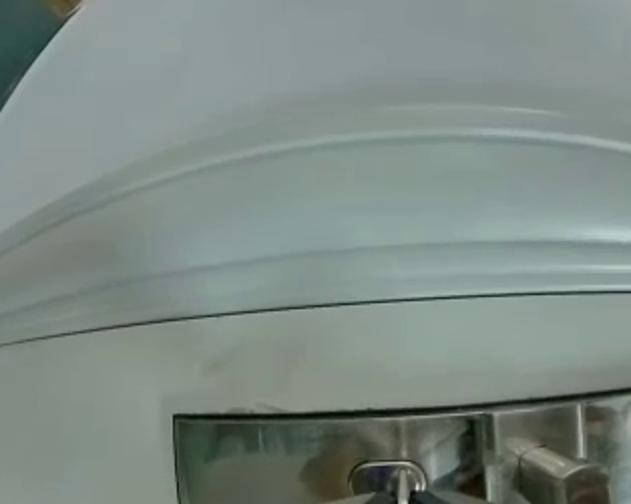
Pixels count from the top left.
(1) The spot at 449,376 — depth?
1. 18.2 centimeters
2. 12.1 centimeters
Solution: 2. 12.1 centimeters
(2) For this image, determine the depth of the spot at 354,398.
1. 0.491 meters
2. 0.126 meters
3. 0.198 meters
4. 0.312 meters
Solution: 2. 0.126 meters
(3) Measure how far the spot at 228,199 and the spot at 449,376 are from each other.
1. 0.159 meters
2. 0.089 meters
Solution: 1. 0.159 meters
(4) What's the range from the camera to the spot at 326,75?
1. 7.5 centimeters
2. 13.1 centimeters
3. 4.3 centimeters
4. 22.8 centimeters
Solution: 4. 22.8 centimeters
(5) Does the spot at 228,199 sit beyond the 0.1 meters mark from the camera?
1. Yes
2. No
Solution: 1. Yes
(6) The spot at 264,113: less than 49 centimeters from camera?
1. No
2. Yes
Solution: 2. Yes
